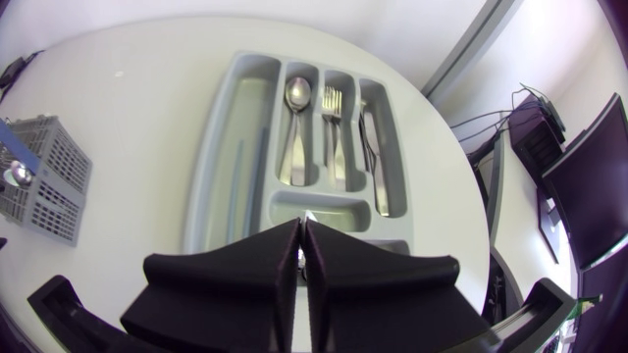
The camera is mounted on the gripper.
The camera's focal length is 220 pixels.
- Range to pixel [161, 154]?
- Close to 11.0 inches.
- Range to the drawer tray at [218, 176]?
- Close to 11.2 inches.
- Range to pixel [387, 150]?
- Close to 13.8 inches.
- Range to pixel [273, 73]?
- Close to 14.4 inches.
